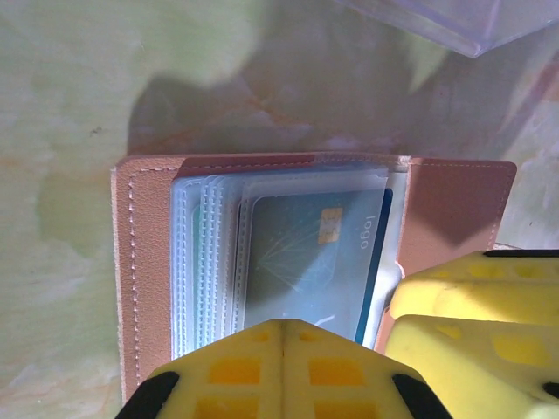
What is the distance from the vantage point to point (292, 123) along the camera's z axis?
104 millimetres

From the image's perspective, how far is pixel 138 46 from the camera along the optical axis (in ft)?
0.243

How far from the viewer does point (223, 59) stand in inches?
3.38

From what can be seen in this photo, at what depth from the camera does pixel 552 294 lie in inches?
3.78

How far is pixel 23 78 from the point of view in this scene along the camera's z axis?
0.064 meters

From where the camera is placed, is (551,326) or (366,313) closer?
(551,326)

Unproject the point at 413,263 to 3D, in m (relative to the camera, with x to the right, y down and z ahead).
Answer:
(0.055, 0.022, 0.141)

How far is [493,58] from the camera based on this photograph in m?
0.163

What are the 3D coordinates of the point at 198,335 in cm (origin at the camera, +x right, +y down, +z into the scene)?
(-2.2, 3.5, 9.4)

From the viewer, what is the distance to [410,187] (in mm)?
130

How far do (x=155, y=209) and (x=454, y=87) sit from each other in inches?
5.43

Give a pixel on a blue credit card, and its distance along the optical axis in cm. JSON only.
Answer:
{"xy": [309, 253], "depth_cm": 10.1}

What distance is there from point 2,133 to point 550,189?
0.343 m

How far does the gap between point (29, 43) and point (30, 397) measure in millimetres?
80

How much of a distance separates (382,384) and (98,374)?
0.074 metres

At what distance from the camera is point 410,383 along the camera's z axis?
0.061 m

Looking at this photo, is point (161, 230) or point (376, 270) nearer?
point (161, 230)

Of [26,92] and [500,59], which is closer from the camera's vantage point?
[26,92]
